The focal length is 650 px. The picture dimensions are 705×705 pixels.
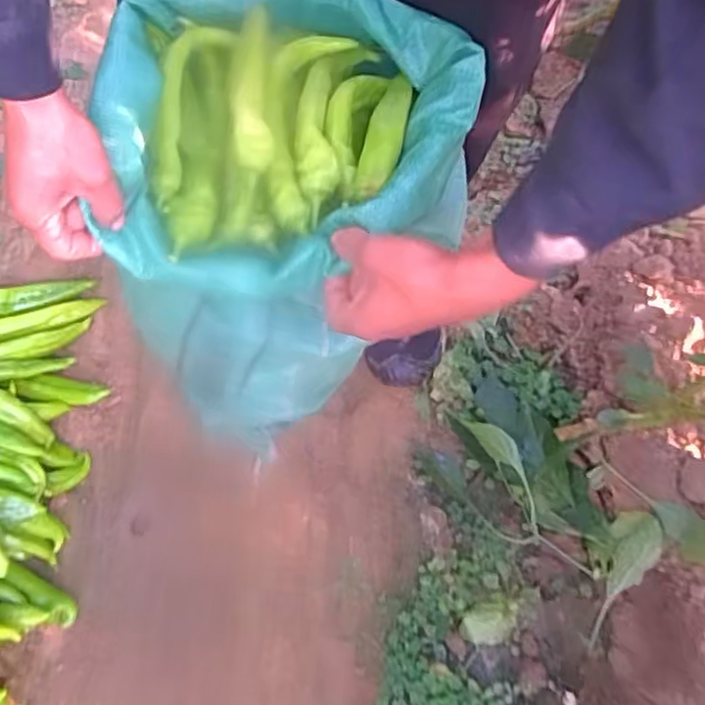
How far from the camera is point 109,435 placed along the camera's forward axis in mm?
815

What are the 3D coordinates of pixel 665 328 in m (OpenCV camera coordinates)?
(0.371, -0.034, 0.886)

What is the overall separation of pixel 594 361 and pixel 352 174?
47.4 centimetres

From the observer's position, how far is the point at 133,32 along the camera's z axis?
52.3 centimetres

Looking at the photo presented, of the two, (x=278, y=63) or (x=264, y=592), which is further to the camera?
(x=264, y=592)

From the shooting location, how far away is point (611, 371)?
884mm

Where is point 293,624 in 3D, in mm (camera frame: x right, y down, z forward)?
(-76, 314, 787)

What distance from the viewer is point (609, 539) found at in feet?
2.63

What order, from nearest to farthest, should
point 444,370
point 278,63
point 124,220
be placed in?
1. point 124,220
2. point 278,63
3. point 444,370

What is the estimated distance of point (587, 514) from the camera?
2.695ft

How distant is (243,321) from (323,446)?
311 millimetres

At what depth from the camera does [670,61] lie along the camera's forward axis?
1.040 ft

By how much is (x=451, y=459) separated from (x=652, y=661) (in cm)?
27.3

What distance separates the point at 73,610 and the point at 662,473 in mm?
673

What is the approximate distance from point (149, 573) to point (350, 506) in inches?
10.10

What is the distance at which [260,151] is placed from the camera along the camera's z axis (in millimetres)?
526

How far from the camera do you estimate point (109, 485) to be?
31.22 inches

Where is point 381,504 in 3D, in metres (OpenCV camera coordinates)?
(0.027, 0.185, 0.843)

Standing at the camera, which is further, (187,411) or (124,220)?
(187,411)

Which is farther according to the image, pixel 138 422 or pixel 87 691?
pixel 138 422

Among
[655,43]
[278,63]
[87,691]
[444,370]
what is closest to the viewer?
[655,43]

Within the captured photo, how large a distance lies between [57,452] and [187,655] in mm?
278

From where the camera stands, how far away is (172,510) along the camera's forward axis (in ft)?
2.62
